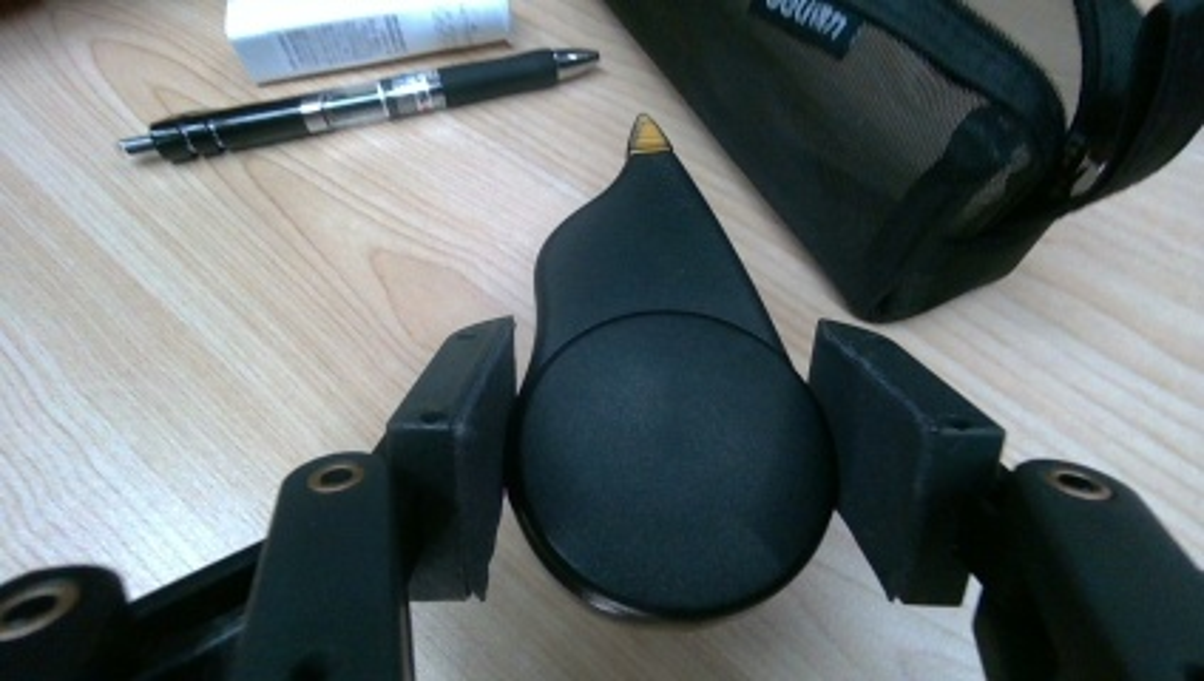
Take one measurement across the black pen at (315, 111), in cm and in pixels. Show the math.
True size ~ 14.8 cm
Edges: (124, 150), (597, 55)
Size in pixels = sqrt((597 - 124)**2 + (150 - 55)**2) = 482 px
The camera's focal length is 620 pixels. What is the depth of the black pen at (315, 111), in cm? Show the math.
Distance from the camera = focal length * true size / size in pixels = 620 * 14.8 / 482 = 19.0 cm
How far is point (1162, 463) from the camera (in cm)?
14.5
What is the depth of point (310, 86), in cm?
20.7
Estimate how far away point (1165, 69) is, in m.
0.10
